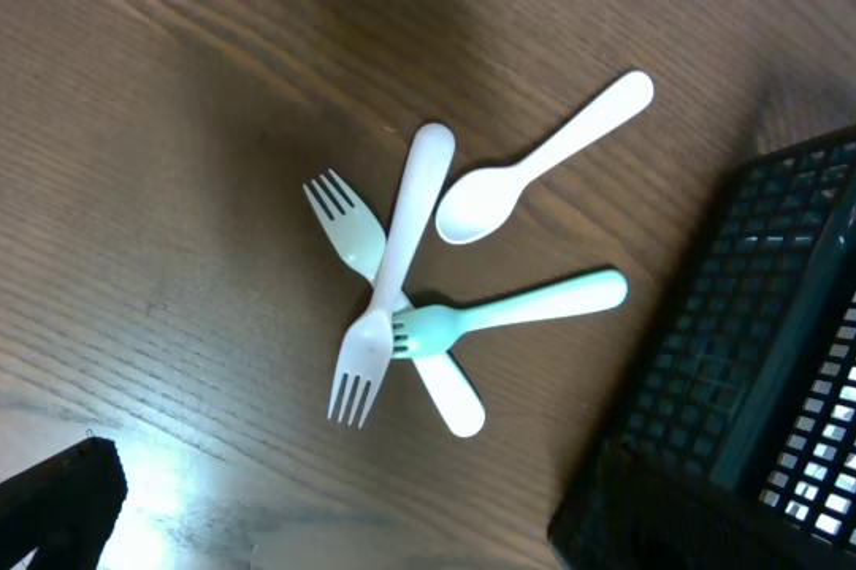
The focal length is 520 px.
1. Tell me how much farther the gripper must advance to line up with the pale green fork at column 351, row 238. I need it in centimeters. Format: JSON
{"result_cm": 17.3}
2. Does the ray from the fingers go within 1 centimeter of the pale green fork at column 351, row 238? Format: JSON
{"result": false}
